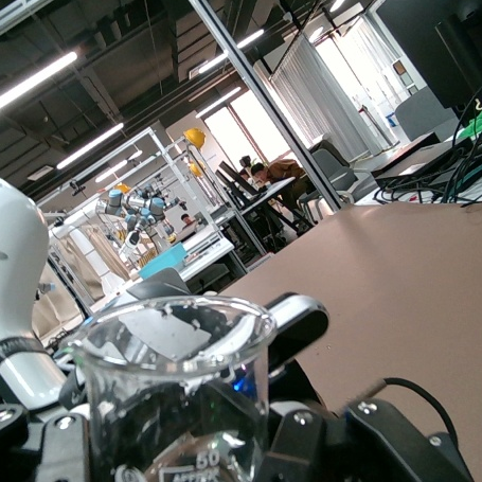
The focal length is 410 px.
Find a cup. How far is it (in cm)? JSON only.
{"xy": [174, 366], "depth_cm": 10.2}
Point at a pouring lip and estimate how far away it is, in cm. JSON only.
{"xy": [83, 350], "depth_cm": 11.0}
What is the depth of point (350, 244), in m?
1.020
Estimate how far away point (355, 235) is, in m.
1.043
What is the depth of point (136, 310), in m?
0.137
